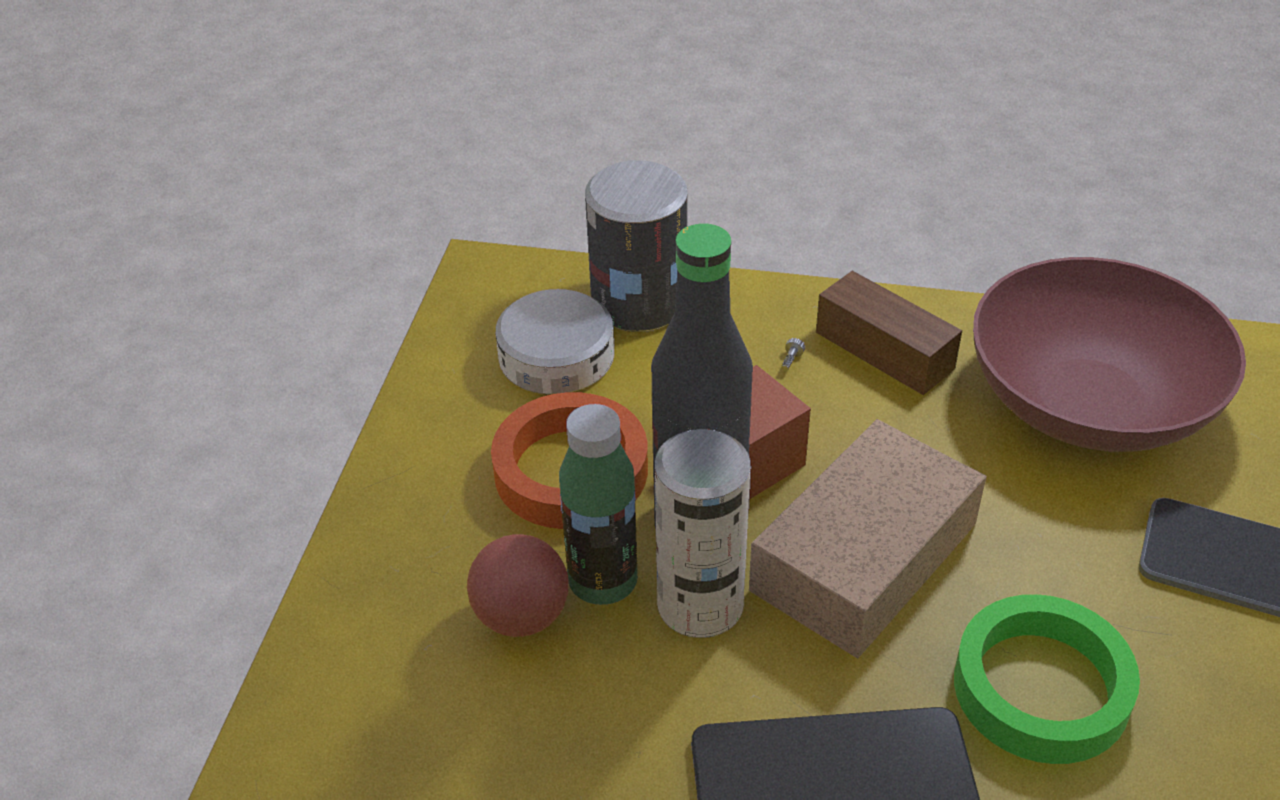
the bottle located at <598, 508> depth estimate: 0.81m.
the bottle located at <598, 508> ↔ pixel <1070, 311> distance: 0.43m.
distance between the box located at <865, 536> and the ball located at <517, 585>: 0.21m.
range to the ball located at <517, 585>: 0.81m.
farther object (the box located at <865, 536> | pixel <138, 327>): Pixel <138, 327>.
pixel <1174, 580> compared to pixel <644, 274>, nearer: Pixel <1174, 580>.
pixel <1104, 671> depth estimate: 0.82m.
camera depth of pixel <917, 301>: 1.08m.
